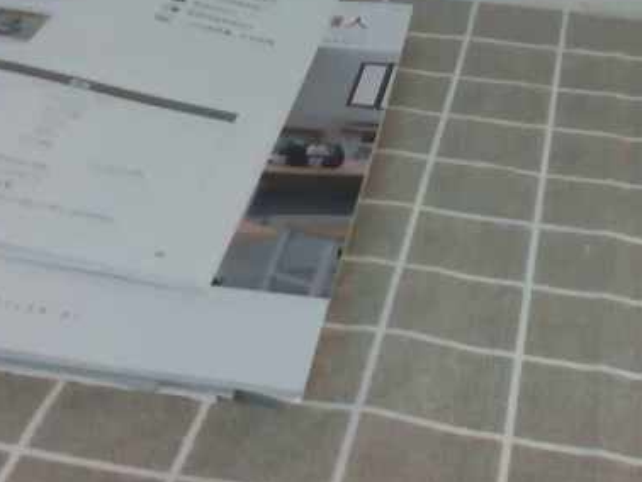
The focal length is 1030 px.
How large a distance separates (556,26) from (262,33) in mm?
155

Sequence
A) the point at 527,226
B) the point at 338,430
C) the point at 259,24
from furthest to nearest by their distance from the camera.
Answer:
the point at 259,24
the point at 527,226
the point at 338,430

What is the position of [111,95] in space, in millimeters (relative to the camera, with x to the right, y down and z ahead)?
(-88, -61, 444)

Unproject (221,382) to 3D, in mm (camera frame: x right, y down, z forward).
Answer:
(-31, 44, 322)

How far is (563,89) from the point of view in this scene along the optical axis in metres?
0.487

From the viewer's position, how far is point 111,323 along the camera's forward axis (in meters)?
0.341

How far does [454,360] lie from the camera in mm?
342

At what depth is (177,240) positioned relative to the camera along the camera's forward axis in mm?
372

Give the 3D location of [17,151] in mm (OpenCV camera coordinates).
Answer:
(-117, -34, 407)

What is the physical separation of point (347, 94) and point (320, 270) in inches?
5.05

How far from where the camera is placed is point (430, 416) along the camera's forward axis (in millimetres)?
322

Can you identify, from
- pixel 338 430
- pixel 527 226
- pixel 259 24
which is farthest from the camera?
pixel 259 24

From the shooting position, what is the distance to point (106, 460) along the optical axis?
0.305 metres

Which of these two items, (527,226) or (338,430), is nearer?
(338,430)

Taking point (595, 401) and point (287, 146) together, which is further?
point (287, 146)

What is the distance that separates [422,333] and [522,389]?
0.132 ft

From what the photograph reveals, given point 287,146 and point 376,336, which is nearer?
point 376,336

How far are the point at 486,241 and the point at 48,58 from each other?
211mm

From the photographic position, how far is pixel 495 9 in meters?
0.552

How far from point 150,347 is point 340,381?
6.2 centimetres

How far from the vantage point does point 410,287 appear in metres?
0.371

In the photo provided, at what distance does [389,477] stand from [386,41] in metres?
0.266

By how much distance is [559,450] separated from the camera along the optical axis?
0.312 m
